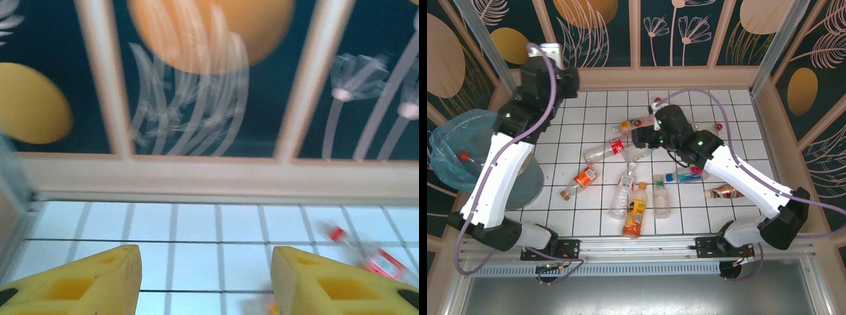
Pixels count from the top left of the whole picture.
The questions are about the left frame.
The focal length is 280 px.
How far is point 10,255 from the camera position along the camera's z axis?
1.798 feet

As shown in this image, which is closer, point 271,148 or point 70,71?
point 70,71

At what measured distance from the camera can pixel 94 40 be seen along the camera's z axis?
0.44 m

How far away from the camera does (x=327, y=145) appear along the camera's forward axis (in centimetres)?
60.4

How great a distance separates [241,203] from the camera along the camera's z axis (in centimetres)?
67.4

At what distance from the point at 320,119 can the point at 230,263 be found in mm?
334

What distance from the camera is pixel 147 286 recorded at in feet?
1.71

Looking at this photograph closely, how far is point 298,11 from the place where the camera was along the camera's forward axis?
417 millimetres

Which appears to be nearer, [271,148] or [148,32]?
[148,32]

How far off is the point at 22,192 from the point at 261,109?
0.58 metres

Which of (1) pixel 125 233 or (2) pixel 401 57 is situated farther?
(1) pixel 125 233

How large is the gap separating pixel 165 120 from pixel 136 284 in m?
0.48

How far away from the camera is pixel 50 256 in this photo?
0.55 m

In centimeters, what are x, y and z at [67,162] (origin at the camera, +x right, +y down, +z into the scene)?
(-31.9, 1.1, 62.4)

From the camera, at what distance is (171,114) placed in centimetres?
54.1

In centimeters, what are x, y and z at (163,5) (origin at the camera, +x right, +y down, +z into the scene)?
(-6.8, -22.1, 40.7)

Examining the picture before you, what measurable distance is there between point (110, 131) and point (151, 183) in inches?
6.67
